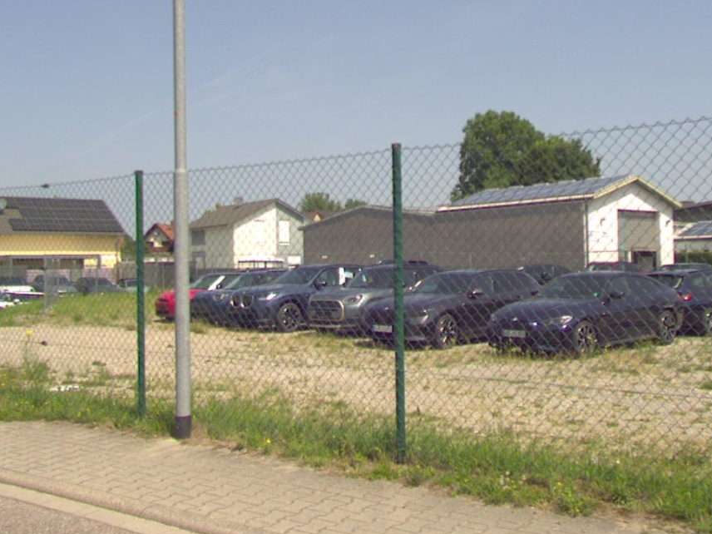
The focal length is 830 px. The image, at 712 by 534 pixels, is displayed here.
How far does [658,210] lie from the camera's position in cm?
4414

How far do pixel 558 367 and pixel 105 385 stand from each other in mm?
7231

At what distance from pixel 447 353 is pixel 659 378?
4.32 m

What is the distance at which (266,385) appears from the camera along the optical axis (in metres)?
12.2

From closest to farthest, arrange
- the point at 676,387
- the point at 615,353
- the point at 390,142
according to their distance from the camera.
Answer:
the point at 390,142 < the point at 676,387 < the point at 615,353

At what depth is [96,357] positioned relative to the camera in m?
16.5

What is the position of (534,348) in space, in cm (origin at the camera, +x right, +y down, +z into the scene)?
(307, 136, 1437)

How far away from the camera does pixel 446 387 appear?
1181cm

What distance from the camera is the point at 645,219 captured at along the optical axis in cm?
4364

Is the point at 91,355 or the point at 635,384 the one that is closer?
the point at 635,384

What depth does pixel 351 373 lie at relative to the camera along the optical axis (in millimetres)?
13542

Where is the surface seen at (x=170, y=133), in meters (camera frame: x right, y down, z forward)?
(-1.41, -0.98, 6.25)

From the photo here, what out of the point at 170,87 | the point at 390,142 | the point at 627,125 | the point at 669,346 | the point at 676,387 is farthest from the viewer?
the point at 669,346

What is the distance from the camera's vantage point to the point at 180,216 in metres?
6.28

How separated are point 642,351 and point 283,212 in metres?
59.6

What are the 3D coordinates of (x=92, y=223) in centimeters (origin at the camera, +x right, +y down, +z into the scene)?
(-2009, -328, 6305)

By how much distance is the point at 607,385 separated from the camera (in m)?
11.8

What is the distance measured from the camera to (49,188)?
7.67 m

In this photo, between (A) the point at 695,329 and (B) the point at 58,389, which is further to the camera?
(A) the point at 695,329

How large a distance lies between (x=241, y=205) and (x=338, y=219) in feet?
78.2

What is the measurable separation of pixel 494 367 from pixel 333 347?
3.53 metres

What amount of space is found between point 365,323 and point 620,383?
598cm

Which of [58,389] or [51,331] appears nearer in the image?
[58,389]
